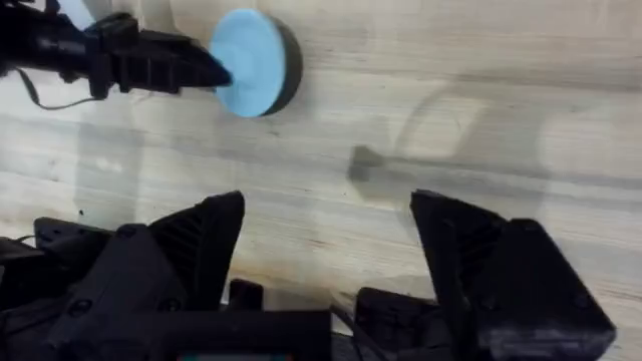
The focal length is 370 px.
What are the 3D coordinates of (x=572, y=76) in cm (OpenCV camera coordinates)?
(22.7, -9.1, 33.7)

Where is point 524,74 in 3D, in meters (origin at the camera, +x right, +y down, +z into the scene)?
(0.189, -0.096, 0.348)

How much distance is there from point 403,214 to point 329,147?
110mm

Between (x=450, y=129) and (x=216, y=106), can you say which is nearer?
(x=450, y=129)

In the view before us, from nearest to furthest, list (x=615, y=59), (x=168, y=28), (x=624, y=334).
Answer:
(x=615, y=59), (x=624, y=334), (x=168, y=28)

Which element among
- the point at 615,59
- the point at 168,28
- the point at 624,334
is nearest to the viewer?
the point at 615,59

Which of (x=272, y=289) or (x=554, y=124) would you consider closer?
(x=554, y=124)

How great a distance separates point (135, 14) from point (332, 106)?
0.899 feet

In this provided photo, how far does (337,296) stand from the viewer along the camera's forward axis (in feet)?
1.46

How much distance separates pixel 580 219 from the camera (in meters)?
0.36

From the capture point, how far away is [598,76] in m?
0.33

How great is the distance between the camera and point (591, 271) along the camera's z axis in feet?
1.19

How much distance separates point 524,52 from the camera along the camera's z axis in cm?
34.4

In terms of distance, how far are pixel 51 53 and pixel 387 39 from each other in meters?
0.33

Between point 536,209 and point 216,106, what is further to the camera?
point 216,106

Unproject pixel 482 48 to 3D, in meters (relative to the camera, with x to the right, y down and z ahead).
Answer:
(0.151, -0.122, 0.353)

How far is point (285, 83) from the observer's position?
1.335 ft

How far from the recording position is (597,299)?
366 mm

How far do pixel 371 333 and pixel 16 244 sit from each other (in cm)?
43.2

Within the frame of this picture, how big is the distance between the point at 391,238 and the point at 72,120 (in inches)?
18.10

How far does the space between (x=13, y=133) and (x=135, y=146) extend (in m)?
0.22

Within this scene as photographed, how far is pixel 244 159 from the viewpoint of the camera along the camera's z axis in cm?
44.7

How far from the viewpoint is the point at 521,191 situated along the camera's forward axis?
367 millimetres
